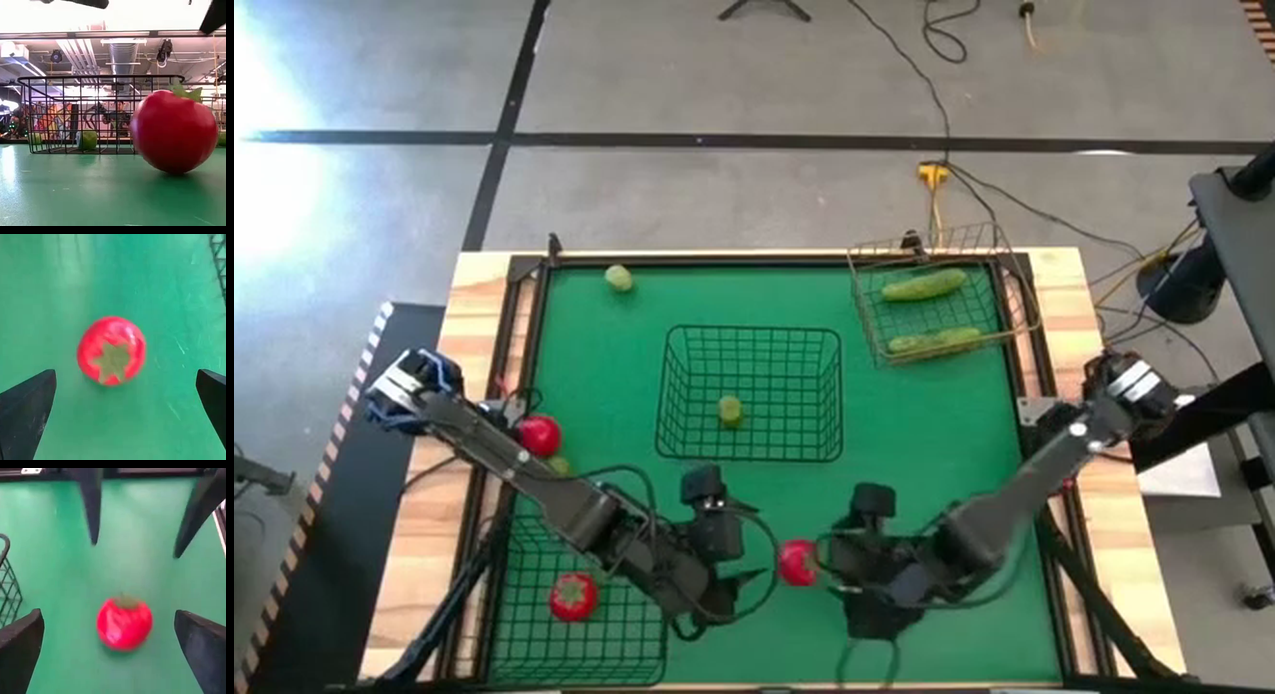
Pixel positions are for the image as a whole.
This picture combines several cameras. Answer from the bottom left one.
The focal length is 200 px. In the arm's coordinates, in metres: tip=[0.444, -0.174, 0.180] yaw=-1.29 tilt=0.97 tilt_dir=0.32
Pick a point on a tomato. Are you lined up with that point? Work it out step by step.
Tomato: at (125, 622)
Going straight down, the gripper lands at: (107, 679)
Offset right in the picture ≈ 0.021 m
Offset up in the picture ≈ 0.047 m
Picture right, in the arm's axes = (cos(yaw), sin(yaw)) = (cos(-1.29), sin(-1.29)) = (0.277, -0.961)
Picture up, in the arm's axes = (-sin(yaw), cos(yaw)) = (0.961, 0.277)
Move = offset right × picture right + offset up × picture up = 0.021 × (0.277, -0.961) + 0.047 × (0.961, 0.277) = (0.051, -0.007) m
Target = tip + move = (0.444, -0.174) + (0.051, -0.007) = (0.495, -0.181) m
Distance to move = √(0.051² + (-0.007)²) = 0.051 m
Lined up (within 0.02 m)? 0.051 ≥ 0.02, so no
